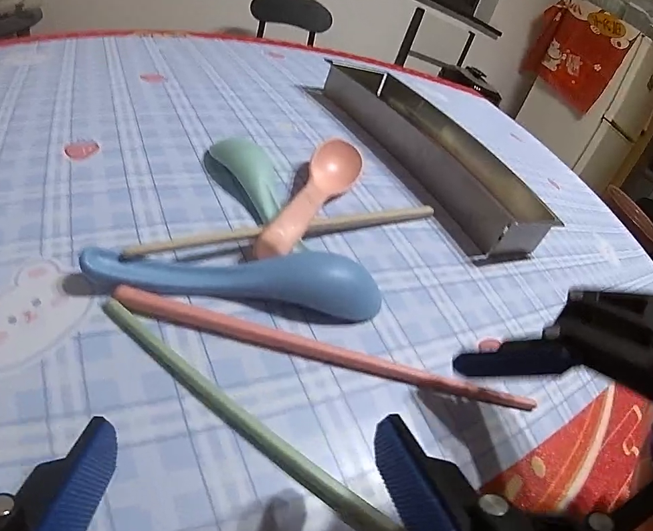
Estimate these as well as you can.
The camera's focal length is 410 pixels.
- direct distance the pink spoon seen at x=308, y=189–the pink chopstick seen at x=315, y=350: 10 cm
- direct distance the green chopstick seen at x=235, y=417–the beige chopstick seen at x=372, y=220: 17 cm
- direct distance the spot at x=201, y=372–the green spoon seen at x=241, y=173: 13 cm
